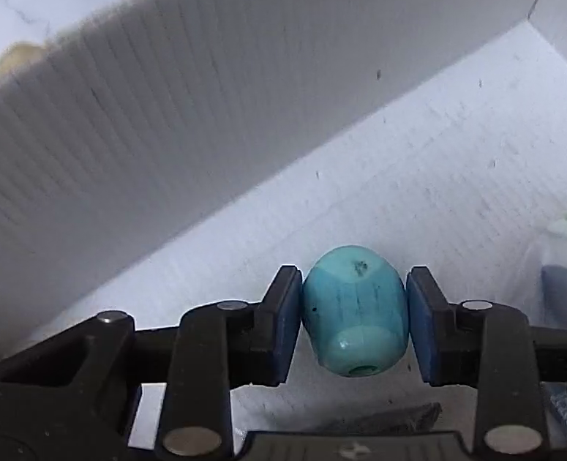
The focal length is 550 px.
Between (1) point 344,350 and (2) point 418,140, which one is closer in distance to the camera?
(1) point 344,350

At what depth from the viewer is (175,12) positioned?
113 mm

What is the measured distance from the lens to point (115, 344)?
0.093m

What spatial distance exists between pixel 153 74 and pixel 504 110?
0.503 ft

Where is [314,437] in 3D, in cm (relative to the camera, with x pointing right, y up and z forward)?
(0.3, -2.7, 6.7)

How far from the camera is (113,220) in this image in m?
0.165

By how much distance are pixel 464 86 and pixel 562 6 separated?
2.32 inches

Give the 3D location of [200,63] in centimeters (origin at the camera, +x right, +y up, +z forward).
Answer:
(-2.1, 4.1, 13.1)

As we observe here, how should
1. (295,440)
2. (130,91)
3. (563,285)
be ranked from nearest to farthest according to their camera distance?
(295,440)
(130,91)
(563,285)

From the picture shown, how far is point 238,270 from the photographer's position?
0.651 feet

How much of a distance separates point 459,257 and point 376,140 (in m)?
0.056

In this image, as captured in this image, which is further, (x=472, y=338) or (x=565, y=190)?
(x=565, y=190)

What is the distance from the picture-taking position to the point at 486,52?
22.2 cm

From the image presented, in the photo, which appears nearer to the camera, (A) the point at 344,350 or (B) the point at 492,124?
(A) the point at 344,350

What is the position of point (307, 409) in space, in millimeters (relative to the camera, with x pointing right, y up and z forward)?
(7, -62, 182)

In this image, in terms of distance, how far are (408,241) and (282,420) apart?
7.9 centimetres

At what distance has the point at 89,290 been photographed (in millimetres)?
193

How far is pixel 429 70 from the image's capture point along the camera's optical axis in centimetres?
21.2

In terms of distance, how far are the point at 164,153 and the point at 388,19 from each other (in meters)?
0.082

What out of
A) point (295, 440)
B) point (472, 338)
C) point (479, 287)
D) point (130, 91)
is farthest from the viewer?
point (479, 287)

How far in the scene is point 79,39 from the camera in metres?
0.103

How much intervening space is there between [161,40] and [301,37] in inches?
1.81

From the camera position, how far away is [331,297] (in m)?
0.141
